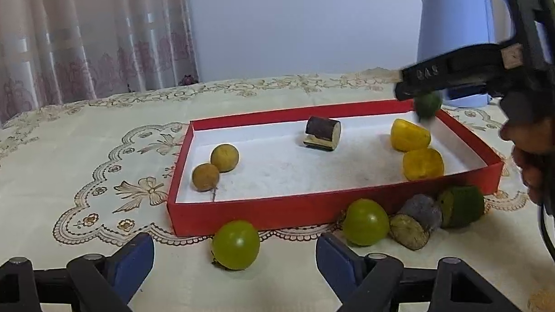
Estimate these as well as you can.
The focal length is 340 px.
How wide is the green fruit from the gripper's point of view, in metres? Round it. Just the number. 0.03
